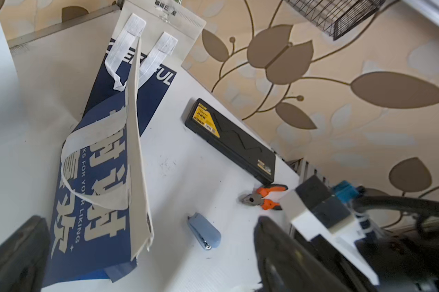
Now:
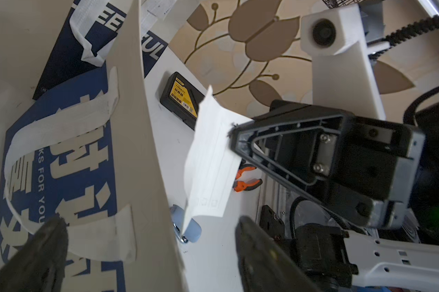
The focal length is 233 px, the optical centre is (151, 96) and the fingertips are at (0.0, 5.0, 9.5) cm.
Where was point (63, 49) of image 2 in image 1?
[100, 82]
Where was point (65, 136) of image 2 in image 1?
[99, 138]
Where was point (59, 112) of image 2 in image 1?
[96, 122]
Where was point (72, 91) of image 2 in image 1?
[104, 108]
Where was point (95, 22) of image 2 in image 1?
[122, 61]
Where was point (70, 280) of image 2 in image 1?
[99, 228]
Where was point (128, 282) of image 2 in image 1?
[130, 219]
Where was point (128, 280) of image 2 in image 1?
[130, 217]
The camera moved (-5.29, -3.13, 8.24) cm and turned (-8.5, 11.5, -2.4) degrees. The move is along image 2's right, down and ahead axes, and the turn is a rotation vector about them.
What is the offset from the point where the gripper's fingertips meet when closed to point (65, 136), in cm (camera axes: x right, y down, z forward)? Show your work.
Same point in image 1: (99, 138)
Lens distortion: small
With the camera's turn undone = (99, 138) rotated by (8.5, -11.5, 2.4) degrees = (47, 101)
Disparity in y = 101 − 136 = -35 px
Pixels from centre = 101 − 96 = 5 px
Depth = (focal length × move down − pixels from centre × move ahead) ÷ disparity = (233 × (-3.13) − 5 × 8.24) ÷ (-35) = (-729.29 − 41.2) ÷ (-35) = -770.49 ÷ (-35) = 22.0 cm
Right of the camera ≈ -8.1 cm
Down from the camera ≈ 3.5 cm
From the fingertips = (right, down, depth) − fingertips = (-8.1, 3.5, 22.0) − (0.0, 5.0, 9.5) = (-8.1, -1.5, 12.5) cm
Between the fingers? no
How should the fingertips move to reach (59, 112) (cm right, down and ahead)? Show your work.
Same point in image 1: (96, 122)
Lens distortion: small
With the camera's turn undone = (96, 122) rotated by (8.5, -11.5, 2.4) degrees = (43, 84)
Disparity in y = 84 − 112 = -28 px
Pixels from centre = 84 − 96 = -12 px
Depth = (focal length × move down − pixels from centre × move ahead) ÷ disparity = (233 × (-3.13) − (-12) × 8.24) ÷ (-28) = (-729.29 − (-98.88)) ÷ (-28) = -630.41 ÷ (-28) = 22.5 cm
Right of the camera = (x − centre x) × depth ÷ focal length = (59 − 151) × 22.5 ÷ 233 = -8.9 cm
Down from the camera = (y − centre y) × depth ÷ focal length = (112 − 96) × 22.5 ÷ 233 = 1.5 cm
From the fingertips = (right, down, depth) − fingertips = (-8.9, 1.5, 22.5) − (0.0, 5.0, 9.5) = (-8.9, -3.5, 13.0) cm
Between the fingers? no
